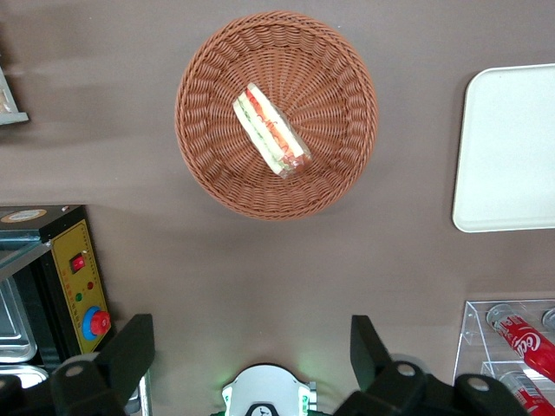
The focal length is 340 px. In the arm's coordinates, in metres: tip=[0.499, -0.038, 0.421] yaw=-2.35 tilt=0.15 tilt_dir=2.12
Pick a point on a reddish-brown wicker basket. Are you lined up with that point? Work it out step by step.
Reddish-brown wicker basket: at (299, 61)
Where the gripper would land: (280, 166)
Gap right in the image ~ 0.031 m
Gap up in the image ~ 0.160 m
Image right, in the arm's axes = (cos(yaw), sin(yaw)) = (cos(-2.35), sin(-2.35)) = (-0.703, -0.711)
Image up, in the arm's axes = (-sin(yaw), cos(yaw)) = (0.711, -0.703)
Move = gap right * image right + gap up * image up = 0.031 * (-0.703, -0.711) + 0.160 * (0.711, -0.703) = (0.092, -0.135) m
Goal = tip + move = (0.499, -0.038) + (0.092, -0.135) = (0.591, -0.173) m
Distance to move = sqrt(0.092**2 + (-0.135)**2) = 0.163 m
Lined up (within 0.02 m)? 0.163 >= 0.02, so no
